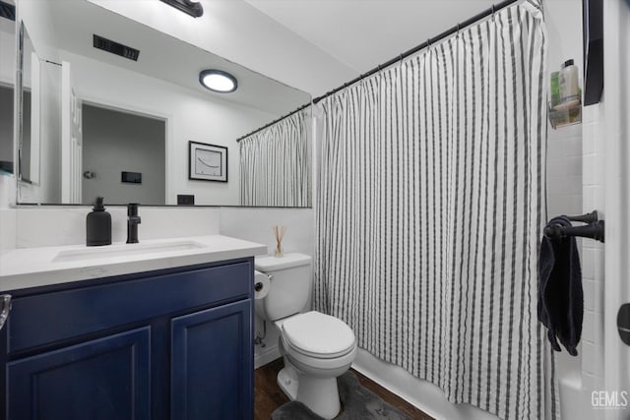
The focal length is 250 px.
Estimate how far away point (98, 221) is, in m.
1.040
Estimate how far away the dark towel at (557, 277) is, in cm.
70.4
